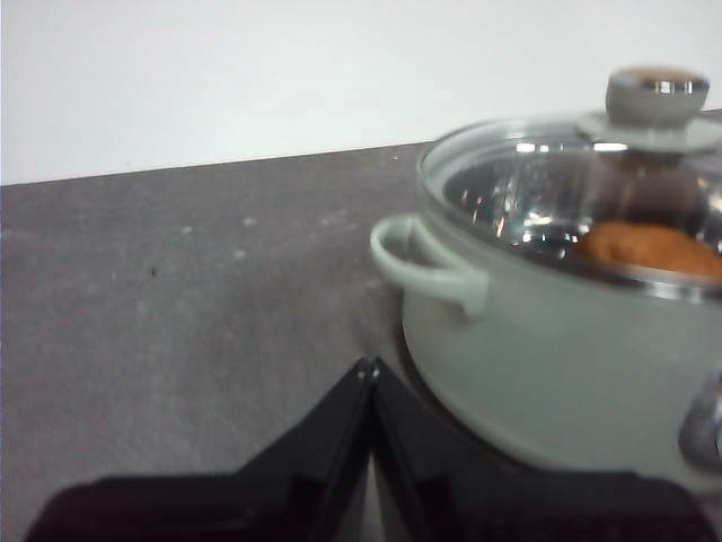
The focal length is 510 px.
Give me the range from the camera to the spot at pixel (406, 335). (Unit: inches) 13.0
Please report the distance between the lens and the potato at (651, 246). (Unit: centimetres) 28.4
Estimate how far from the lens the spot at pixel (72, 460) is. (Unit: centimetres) 29.3
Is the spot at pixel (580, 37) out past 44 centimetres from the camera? yep
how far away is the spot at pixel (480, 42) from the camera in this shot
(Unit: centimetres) 72.9
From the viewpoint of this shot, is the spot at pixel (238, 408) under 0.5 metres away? yep
